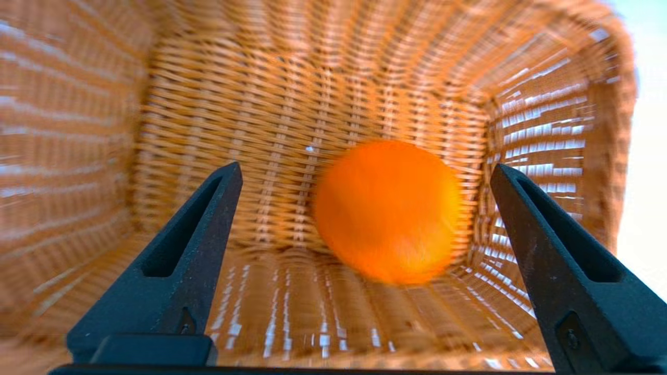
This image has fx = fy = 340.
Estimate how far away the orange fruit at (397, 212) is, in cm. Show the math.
Physical size ≈ 6.6 cm
Endpoints: (314, 198), (455, 223)
Size in pixels = √((455 − 314)² + (223 − 198)²) = 143 px
Distance from the camera = focal length × physical size / size in pixels = 340 × 6.6 / 143 = 15.7 cm
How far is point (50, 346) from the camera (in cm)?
12.3
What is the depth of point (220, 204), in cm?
9.9
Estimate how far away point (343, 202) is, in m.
0.149
